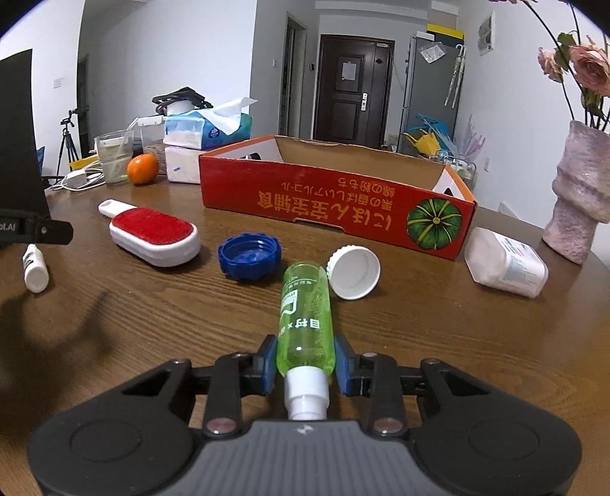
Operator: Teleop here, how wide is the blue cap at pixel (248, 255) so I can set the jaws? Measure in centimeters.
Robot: 5.0 cm
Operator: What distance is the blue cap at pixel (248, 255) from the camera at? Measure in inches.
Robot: 9.1 in
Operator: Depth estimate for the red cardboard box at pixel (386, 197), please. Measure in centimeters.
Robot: 27.2 cm
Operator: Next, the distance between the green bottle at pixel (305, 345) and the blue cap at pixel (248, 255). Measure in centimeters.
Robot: 12.7 cm
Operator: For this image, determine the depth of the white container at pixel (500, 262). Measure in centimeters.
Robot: 22.3 cm
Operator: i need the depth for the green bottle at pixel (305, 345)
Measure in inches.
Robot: 4.8 in
